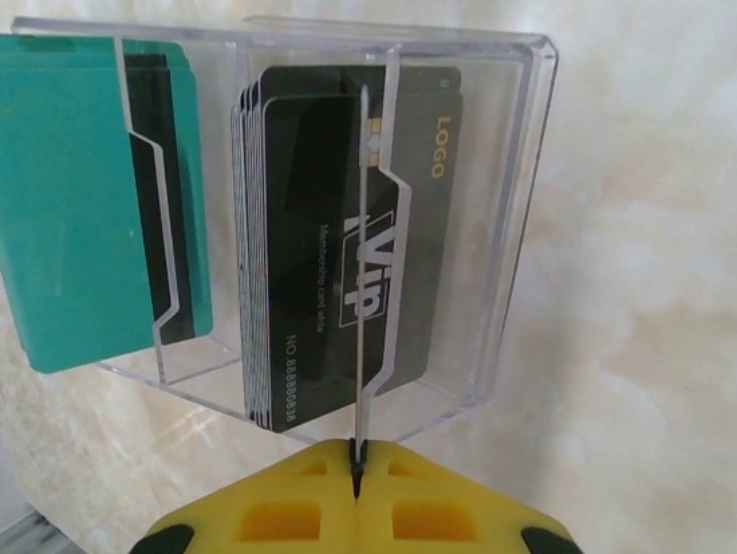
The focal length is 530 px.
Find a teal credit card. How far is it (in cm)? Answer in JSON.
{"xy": [75, 145], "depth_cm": 13.7}
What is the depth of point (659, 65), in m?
0.111
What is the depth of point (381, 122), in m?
0.119
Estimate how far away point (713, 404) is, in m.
0.128
